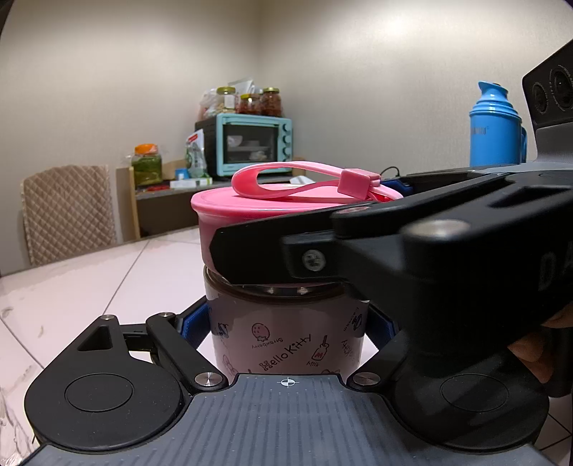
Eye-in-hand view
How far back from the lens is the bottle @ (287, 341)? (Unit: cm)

9.6 cm

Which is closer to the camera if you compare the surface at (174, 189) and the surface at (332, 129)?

The surface at (174, 189)

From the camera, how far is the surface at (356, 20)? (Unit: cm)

92.7 cm

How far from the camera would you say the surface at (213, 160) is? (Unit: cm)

112.3 cm

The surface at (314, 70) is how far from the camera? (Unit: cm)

116.3 cm

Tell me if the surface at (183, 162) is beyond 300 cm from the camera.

No

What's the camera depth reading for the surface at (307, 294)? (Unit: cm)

9.3 cm

